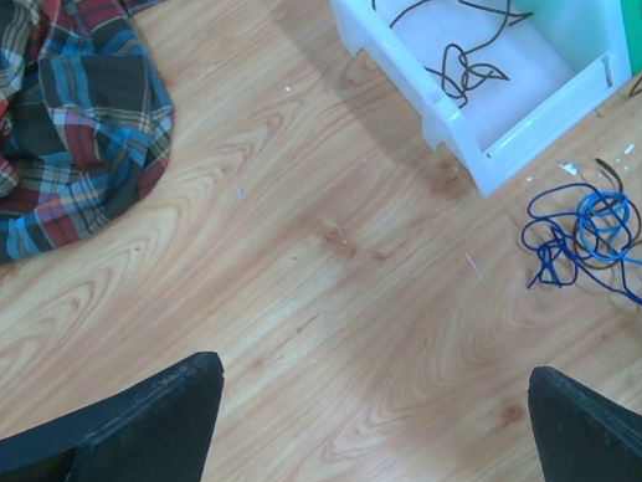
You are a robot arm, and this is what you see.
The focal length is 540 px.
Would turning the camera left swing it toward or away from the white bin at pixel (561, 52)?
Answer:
Away from
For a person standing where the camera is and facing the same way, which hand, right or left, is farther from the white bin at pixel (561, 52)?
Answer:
Left
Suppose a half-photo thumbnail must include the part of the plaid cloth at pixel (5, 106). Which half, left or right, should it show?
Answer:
Left
